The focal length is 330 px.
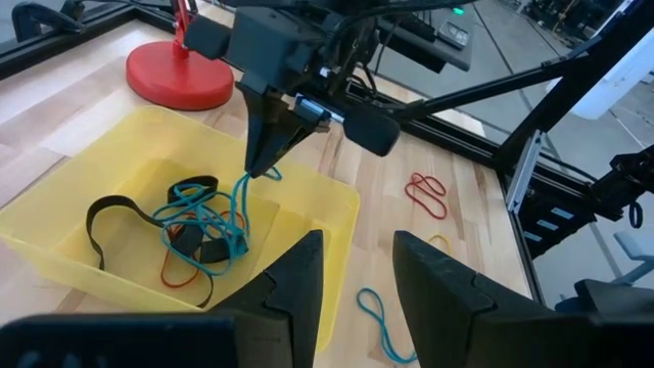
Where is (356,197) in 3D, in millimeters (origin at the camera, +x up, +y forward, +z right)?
(-12, 364, 29)

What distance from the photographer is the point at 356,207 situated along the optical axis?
0.36 m

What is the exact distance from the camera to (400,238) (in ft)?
0.32

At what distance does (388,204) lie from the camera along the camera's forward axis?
1.552 ft

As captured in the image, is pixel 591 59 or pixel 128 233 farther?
pixel 591 59

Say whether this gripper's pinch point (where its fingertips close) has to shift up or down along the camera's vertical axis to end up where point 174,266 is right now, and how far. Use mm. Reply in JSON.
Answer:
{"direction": "down", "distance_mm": 55}

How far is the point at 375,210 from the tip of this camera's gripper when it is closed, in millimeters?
352

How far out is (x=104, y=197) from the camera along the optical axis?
31.5 centimetres

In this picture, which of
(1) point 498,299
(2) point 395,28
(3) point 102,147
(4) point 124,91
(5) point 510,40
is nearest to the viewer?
(1) point 498,299

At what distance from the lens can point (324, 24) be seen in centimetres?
23.1

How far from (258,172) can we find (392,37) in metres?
0.70

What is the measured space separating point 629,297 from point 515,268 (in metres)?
1.04

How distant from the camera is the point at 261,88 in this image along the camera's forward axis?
0.25 meters

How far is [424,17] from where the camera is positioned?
89.6 centimetres

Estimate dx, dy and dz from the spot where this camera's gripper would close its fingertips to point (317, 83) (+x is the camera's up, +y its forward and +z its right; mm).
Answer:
(96, 136, -19)

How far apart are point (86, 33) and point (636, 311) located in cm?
163.9

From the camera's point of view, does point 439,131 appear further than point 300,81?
Yes

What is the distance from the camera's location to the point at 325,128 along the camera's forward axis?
280 millimetres

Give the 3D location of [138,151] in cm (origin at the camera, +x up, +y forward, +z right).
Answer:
(3.9, 36.3, -21.2)

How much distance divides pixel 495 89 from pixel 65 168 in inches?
22.95

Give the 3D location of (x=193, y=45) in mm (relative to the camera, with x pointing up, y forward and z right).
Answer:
(111, 257, -107)

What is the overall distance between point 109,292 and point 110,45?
418 mm

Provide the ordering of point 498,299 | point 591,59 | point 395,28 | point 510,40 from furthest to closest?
point 510,40, point 395,28, point 591,59, point 498,299

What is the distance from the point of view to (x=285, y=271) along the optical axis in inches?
2.93

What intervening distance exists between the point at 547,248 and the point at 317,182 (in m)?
0.64

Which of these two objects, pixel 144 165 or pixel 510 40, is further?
pixel 510 40

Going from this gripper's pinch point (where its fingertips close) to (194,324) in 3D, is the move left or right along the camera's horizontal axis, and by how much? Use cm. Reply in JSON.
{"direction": "left", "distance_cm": 2.4}
